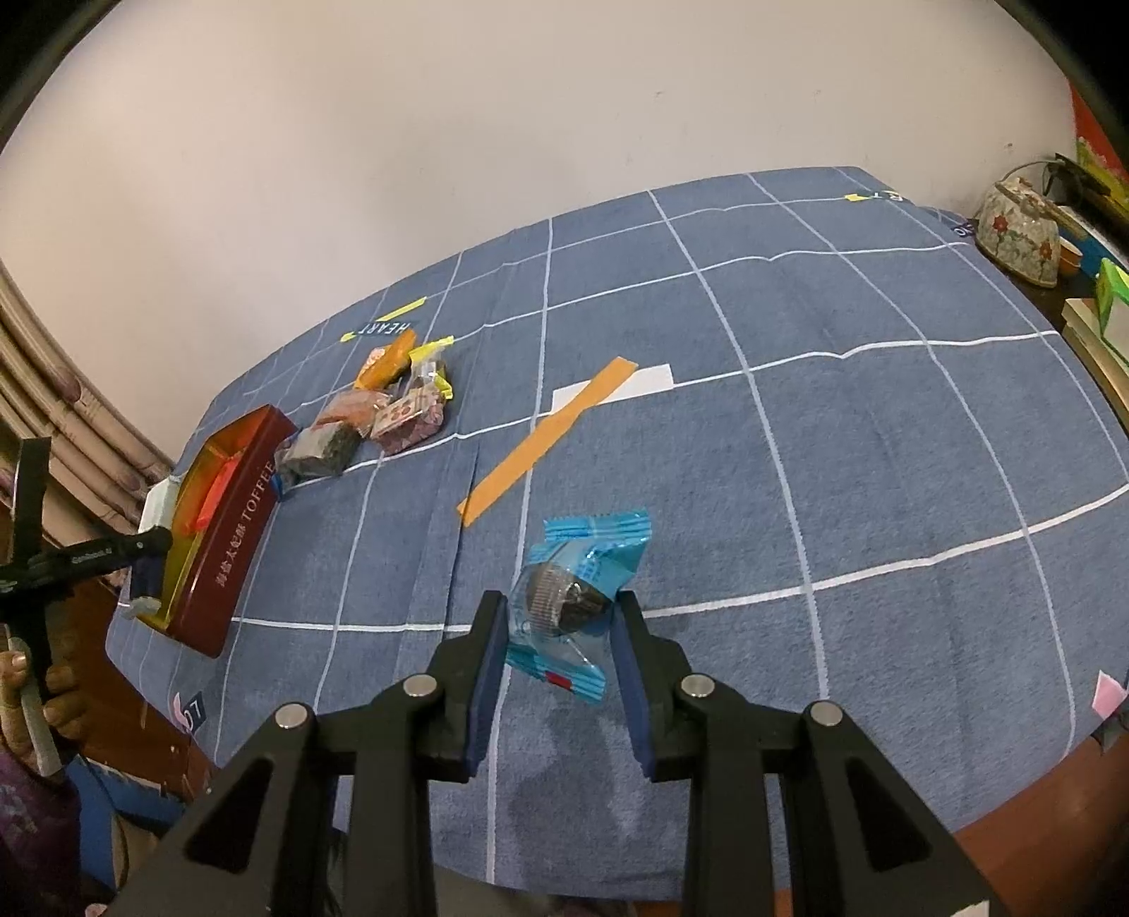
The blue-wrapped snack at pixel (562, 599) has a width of 27 millimeters.
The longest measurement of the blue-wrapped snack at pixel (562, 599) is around 49 millimeters.
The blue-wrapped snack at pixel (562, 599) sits 108 millimeters from the camera.
